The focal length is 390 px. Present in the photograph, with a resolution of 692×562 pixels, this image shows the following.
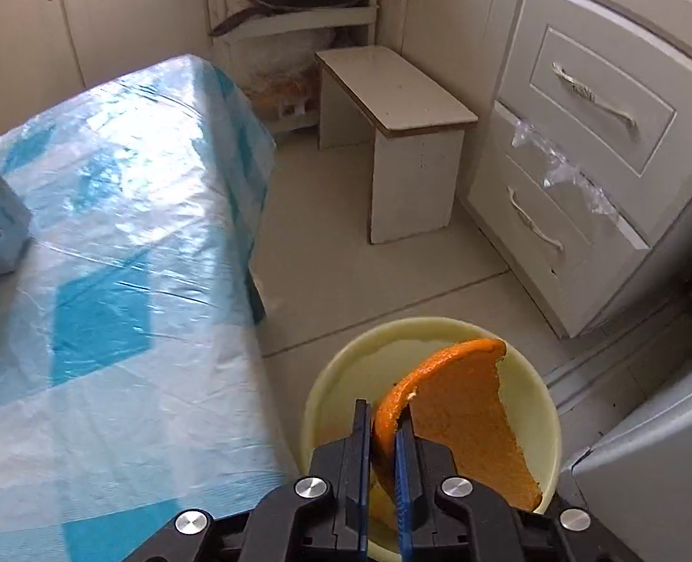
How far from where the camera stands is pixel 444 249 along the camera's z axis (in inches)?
28.92

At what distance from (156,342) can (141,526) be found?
0.068 meters

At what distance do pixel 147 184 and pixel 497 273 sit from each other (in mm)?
651

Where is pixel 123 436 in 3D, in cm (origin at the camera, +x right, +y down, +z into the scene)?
(-7.9, 5.2, 11.1)

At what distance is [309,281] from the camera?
0.683 metres

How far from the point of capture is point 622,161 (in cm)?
35.4

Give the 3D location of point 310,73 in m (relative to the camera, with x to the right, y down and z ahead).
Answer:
(-0.094, -0.513, 0.855)

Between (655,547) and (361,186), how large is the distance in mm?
835

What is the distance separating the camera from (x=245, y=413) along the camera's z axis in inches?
4.64

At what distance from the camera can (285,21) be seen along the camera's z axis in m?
0.686

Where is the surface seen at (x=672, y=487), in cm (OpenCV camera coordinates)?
(30.7, 18.9, 22.5)

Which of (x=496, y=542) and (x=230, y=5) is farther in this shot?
(x=230, y=5)

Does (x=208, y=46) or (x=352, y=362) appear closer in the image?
(x=352, y=362)

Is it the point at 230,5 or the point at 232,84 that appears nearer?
the point at 232,84

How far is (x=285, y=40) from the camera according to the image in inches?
30.29

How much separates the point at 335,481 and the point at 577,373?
65.6cm

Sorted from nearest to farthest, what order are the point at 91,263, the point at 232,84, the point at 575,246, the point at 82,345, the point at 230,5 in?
the point at 82,345
the point at 91,263
the point at 232,84
the point at 575,246
the point at 230,5

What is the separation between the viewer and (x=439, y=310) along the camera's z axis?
65.2cm

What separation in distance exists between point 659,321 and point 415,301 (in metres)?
0.572

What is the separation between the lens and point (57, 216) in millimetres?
186

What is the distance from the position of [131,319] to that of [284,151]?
2.779 ft

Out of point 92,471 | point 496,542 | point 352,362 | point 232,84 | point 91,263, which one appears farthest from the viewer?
point 232,84

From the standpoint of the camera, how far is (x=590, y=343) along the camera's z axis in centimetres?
61.2
